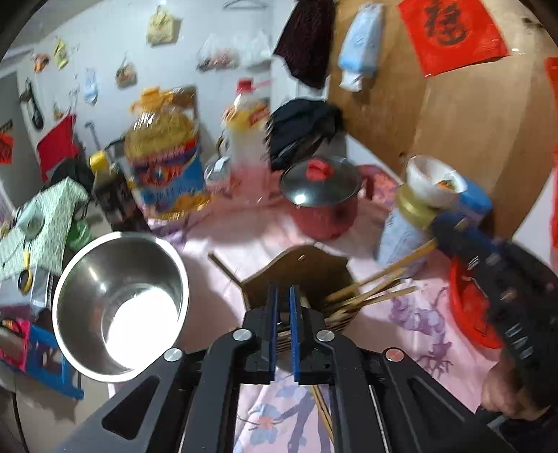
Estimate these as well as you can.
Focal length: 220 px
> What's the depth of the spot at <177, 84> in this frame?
1760 mm
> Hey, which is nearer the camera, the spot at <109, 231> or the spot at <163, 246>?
the spot at <163, 246>
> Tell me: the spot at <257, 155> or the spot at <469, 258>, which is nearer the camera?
the spot at <469, 258>
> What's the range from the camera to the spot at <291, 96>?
1714 mm
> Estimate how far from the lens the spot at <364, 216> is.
536 mm
